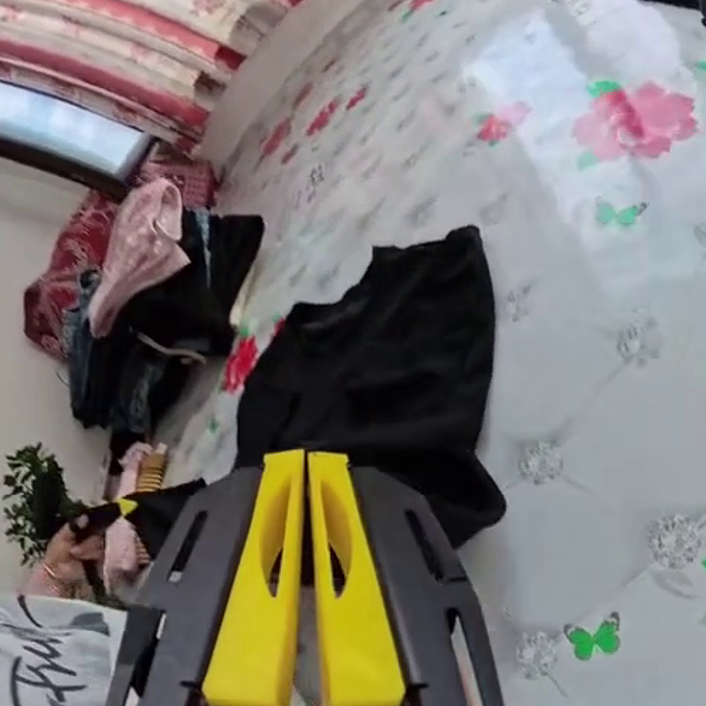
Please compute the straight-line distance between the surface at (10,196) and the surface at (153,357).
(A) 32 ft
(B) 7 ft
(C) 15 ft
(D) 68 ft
B
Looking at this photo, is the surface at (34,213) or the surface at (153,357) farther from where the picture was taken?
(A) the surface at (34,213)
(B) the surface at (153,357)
A
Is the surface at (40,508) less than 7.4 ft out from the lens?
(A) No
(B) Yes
B
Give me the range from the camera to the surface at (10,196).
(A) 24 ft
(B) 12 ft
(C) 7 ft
C
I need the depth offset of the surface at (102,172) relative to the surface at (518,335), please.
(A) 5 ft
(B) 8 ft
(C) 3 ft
A
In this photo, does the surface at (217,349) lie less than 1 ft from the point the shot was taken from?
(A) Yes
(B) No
B
